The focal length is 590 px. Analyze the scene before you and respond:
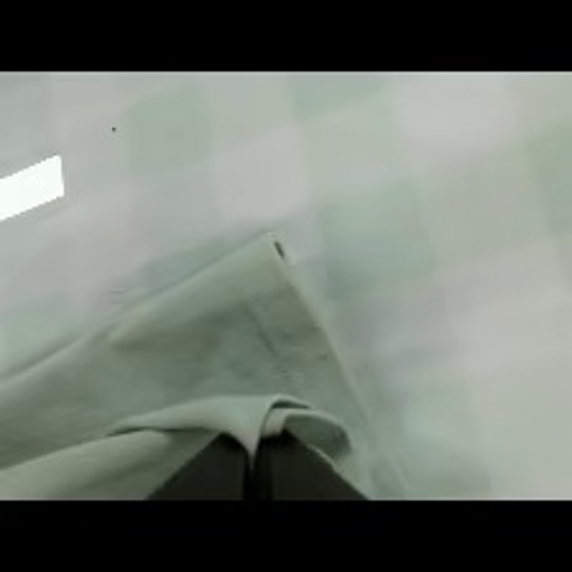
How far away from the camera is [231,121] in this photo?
0.825ft

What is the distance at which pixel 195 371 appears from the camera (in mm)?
231

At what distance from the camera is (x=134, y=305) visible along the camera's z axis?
0.250 metres

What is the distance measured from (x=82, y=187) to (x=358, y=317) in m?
0.145

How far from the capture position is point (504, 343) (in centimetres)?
19.3

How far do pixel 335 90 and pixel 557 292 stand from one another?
0.115 meters

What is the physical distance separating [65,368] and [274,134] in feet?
0.430

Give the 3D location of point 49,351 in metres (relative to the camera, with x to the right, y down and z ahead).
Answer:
(-0.088, 0.014, 0.259)

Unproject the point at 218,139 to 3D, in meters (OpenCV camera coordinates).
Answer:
(-0.013, -0.077, 0.252)

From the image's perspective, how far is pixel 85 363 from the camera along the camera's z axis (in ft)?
0.794

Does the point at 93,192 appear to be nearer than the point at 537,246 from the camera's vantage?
No

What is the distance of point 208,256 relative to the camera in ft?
0.795

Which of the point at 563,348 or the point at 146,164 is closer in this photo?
the point at 563,348

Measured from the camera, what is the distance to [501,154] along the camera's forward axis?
20.7cm

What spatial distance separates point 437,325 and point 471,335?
0.011 meters

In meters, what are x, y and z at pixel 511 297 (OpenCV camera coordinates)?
(0.088, -0.007, 0.196)

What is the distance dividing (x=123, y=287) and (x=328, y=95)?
11.7cm

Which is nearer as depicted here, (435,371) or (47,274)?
(435,371)

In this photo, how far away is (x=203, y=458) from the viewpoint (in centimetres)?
15.6

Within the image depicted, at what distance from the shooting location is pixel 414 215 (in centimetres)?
21.4

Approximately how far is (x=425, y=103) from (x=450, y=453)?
0.422 feet
